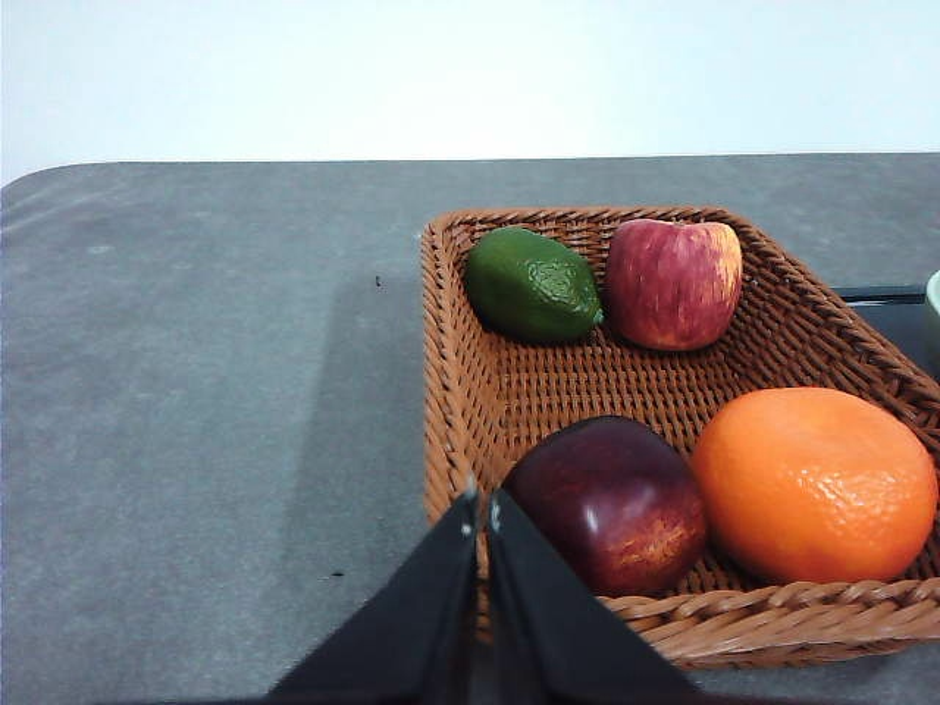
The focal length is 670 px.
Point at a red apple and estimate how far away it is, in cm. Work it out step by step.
Pixel: (673, 272)
Edge pixels: (605, 282), (739, 288)
Size in the image = √((739 − 605)² + (288 − 282)²) = 134 px
True size ≈ 6.7 cm
Depth = focal length × true size / size in the image = 670 × 6.7 / 134 = 33.5 cm
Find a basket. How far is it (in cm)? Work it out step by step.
Pixel: (497, 392)
Edge pixels: (424, 368), (861, 318)
Size in the image = √((861 − 424)² + (368 − 318)²) = 440 px
True size ≈ 19.9 cm
Depth = focal length × true size / size in the image = 670 × 19.9 / 440 = 30.3 cm
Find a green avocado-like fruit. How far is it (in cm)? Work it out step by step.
Pixel: (530, 285)
Edge pixels: (468, 262), (603, 316)
Size in the image = √((603 − 468)² + (316 − 262)²) = 145 px
True size ≈ 7.9 cm
Depth = focal length × true size / size in the image = 670 × 7.9 / 145 = 36.5 cm
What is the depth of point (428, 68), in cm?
66.6
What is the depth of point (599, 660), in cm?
7.4
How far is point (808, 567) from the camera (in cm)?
20.8
